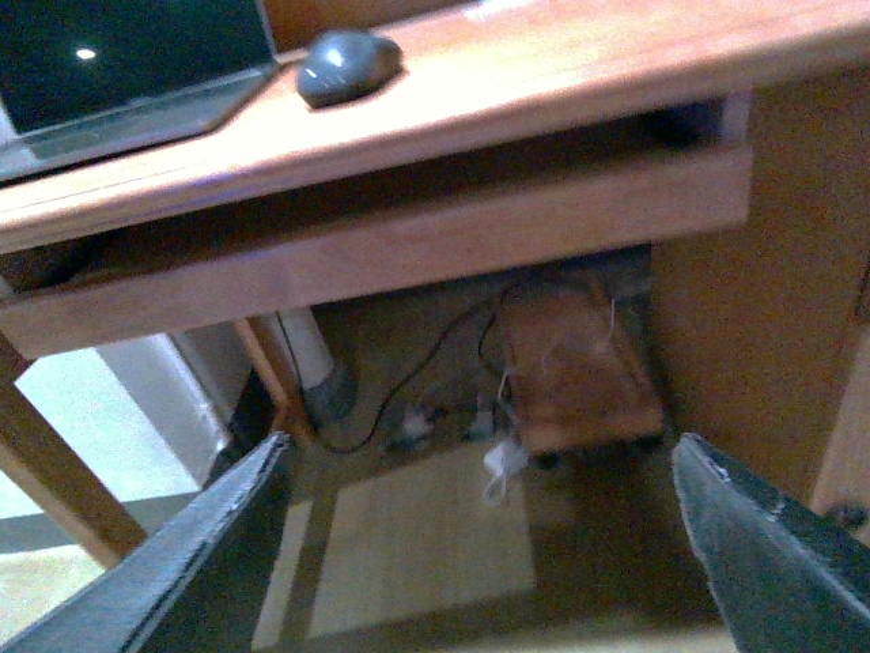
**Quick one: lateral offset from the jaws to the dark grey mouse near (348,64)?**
6.4 centimeters to the left.

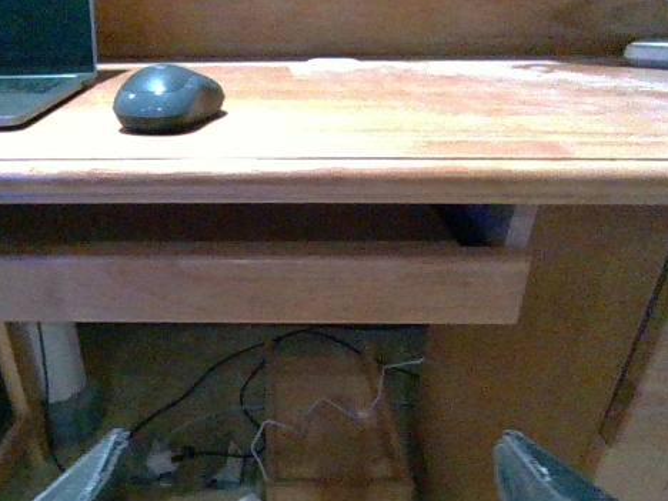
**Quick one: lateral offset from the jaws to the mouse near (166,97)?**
7.2 centimeters to the left.

